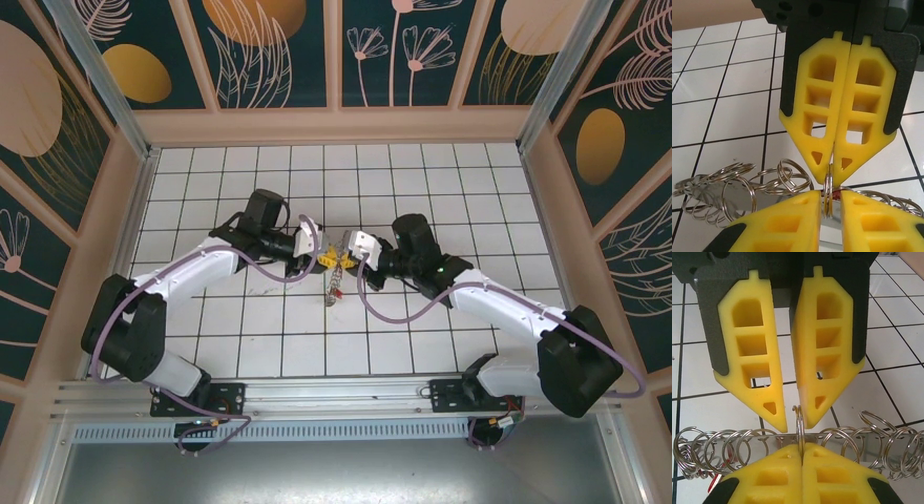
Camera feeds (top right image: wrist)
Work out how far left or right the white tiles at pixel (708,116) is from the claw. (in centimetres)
It comes to 20.7 centimetres to the left.

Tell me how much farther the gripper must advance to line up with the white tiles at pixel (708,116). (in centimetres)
26.4 centimetres ahead.

